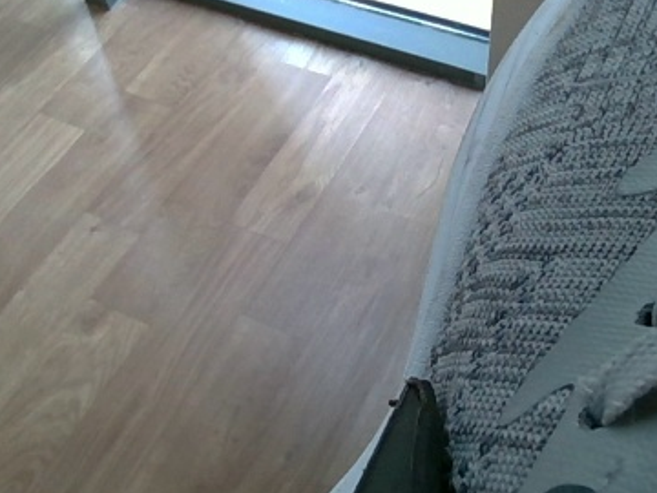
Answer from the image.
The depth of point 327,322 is 98 centimetres.
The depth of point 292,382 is 93 centimetres.
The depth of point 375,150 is 116 centimetres.
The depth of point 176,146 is 122 centimetres.
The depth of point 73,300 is 106 centimetres.
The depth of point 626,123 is 10 centimetres.
